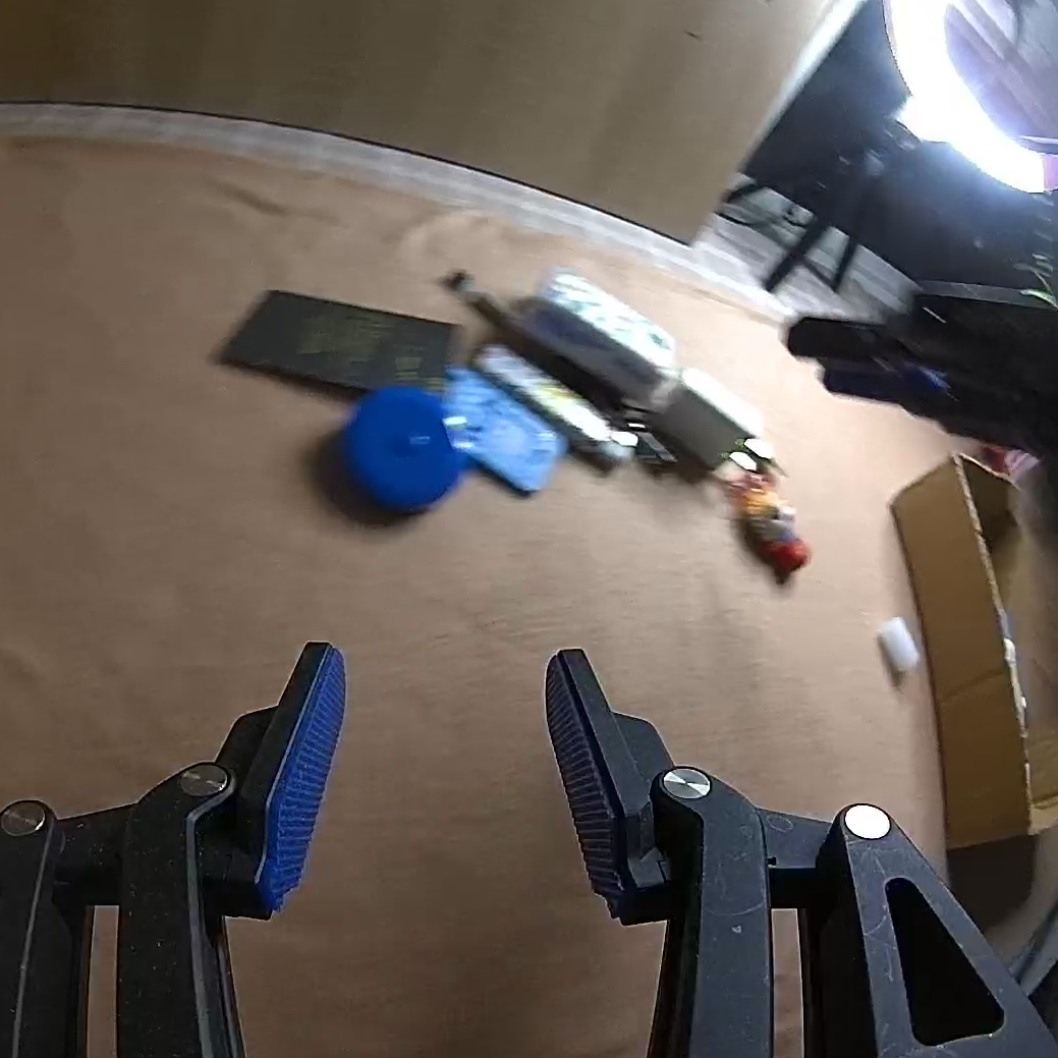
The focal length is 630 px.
Prompt: whats closer to the camera the tan cloth at [56, 515] or the dark flat book at [341, 342]
Response: Closer: the tan cloth

Prompt: For my depth test, please say which of the white patterned box at [606, 322] and the blue round lid at [397, 449] is the farther object.
Response: The white patterned box lies farther out.

Prompt: What is the Euclidean distance between the blue card at [504, 434] and the dark flat book at [341, 342], in centimeters?
Response: Looks like 8 cm.

Prompt: depth of the plain white box at [713, 413]
Answer in centimeters.
Response: About 29 cm.

